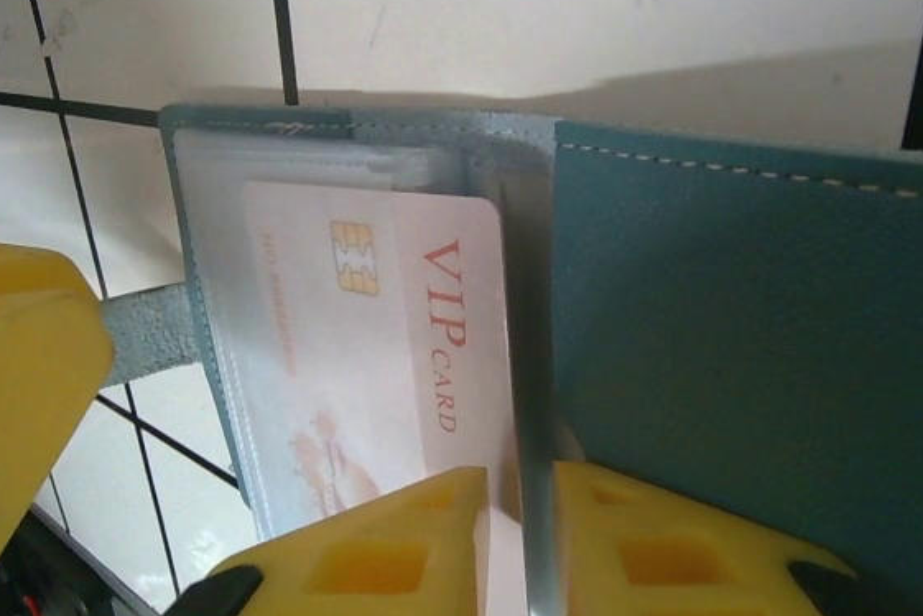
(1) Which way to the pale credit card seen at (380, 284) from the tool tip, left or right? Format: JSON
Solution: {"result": "left"}
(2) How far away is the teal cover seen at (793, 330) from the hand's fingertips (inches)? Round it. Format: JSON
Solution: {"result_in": 2}
